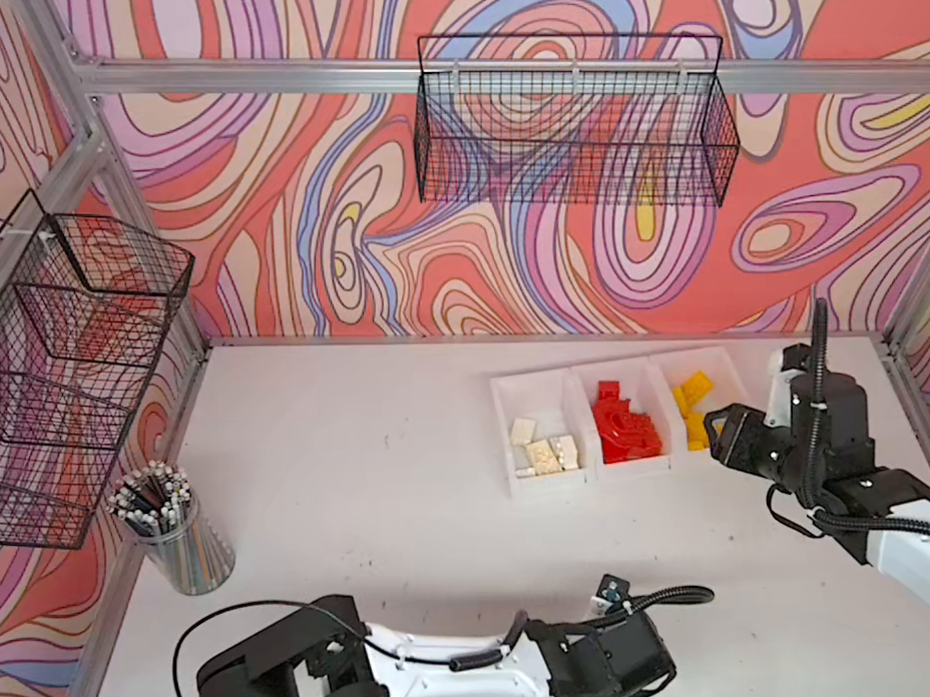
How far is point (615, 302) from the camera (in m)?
1.248
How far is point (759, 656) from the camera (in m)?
0.903
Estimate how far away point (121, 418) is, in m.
0.736
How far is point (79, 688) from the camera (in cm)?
91.1
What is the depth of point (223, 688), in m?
0.484
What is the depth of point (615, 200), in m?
1.105
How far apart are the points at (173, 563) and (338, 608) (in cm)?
50.9
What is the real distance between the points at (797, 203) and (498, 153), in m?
0.452
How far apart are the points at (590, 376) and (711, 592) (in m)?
0.479
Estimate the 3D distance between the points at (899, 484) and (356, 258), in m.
0.855
